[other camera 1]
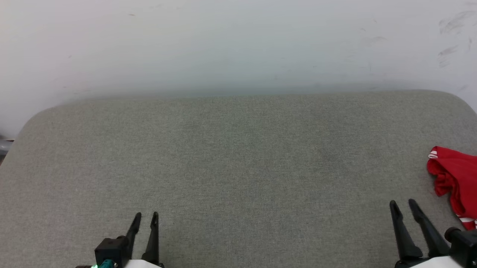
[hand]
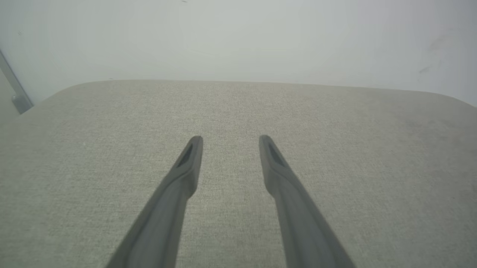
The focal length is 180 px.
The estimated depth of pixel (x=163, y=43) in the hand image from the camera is 21.8 inches.
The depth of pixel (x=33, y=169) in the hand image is 8.1 inches.
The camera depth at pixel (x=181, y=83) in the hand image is 17.7 inches.
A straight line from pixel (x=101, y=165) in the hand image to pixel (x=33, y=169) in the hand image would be 3.3 inches long.
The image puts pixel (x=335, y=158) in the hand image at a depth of 9.6 inches.
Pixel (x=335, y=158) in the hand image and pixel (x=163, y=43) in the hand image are 22.0 inches apart.
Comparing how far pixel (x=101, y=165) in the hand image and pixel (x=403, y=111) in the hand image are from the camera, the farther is pixel (x=403, y=111) in the hand image.
